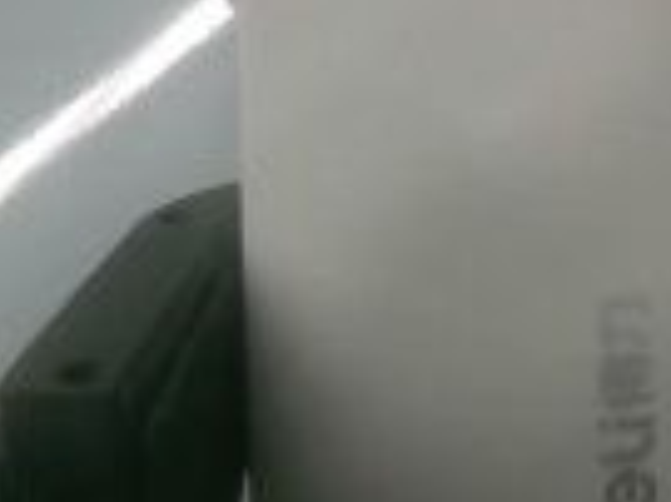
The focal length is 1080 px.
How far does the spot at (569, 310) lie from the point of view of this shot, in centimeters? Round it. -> Around 9 cm
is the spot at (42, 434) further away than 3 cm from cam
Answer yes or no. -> Yes
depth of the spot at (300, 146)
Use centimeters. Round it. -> Around 9 cm
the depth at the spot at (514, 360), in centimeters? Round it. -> Around 9 cm
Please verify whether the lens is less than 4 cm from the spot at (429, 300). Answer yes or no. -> No
